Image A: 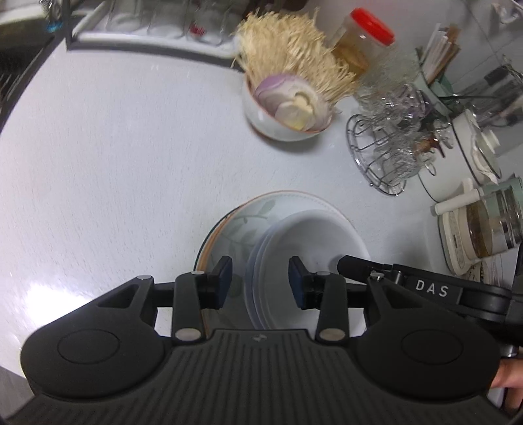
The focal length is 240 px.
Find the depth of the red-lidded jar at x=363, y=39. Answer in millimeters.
Around 324 mm
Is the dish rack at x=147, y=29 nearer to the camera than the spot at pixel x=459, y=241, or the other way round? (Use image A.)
The dish rack at x=147, y=29
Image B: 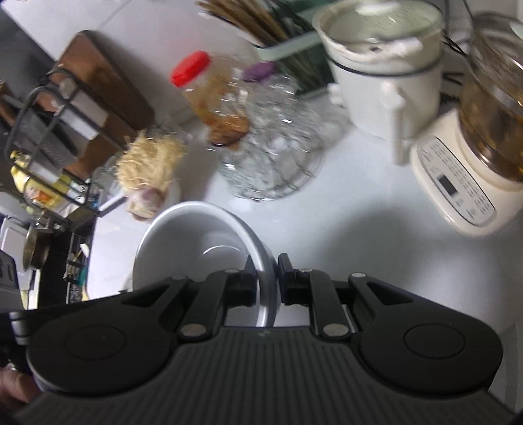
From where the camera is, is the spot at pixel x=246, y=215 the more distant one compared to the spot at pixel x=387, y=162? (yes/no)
Yes
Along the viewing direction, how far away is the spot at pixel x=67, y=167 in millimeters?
Around 523 mm
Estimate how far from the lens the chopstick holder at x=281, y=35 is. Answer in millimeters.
Around 345 mm
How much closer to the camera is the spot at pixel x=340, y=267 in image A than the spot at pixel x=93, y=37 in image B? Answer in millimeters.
144 mm
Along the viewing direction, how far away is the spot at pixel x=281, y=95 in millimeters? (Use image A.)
Around 226 mm
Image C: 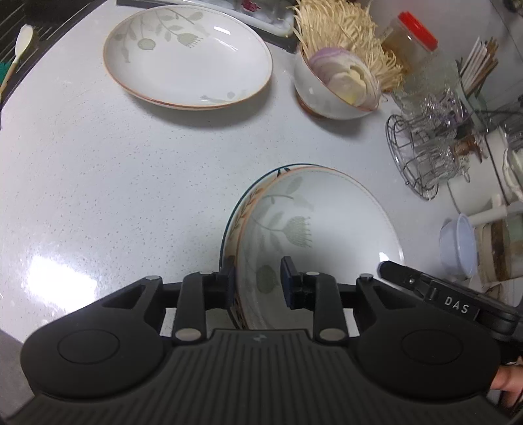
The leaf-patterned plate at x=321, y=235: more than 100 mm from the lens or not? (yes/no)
Yes
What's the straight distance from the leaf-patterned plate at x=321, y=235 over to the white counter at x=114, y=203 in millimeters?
Around 177 mm
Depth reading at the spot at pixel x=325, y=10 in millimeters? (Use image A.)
Around 346 mm
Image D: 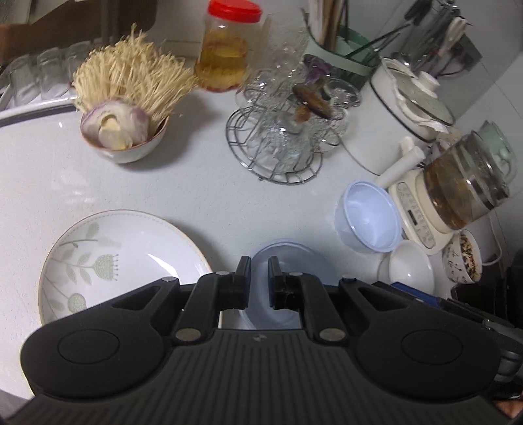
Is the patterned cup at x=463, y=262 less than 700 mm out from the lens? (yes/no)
Yes
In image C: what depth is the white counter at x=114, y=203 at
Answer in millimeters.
Around 172 mm
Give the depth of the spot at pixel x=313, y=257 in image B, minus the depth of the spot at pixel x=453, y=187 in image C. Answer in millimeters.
-112 mm
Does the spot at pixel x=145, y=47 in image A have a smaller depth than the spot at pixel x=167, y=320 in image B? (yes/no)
No
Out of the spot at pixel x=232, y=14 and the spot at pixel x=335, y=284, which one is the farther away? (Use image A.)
The spot at pixel x=232, y=14
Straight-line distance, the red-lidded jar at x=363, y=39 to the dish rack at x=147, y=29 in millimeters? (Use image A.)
Around 359 mm
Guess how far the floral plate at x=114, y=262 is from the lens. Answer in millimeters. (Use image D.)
Around 218 mm
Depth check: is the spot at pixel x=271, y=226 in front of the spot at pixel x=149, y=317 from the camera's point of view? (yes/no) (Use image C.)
No
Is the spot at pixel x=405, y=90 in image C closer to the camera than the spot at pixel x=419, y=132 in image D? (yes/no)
No
